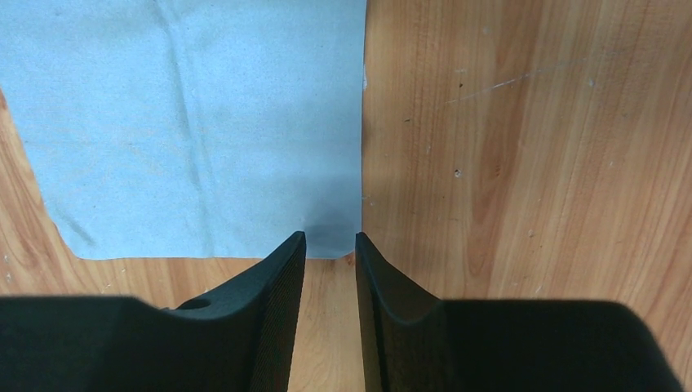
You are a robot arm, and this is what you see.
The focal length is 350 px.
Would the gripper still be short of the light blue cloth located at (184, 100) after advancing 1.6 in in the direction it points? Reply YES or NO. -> NO.
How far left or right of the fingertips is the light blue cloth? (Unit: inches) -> Approximately 2.1 in left.
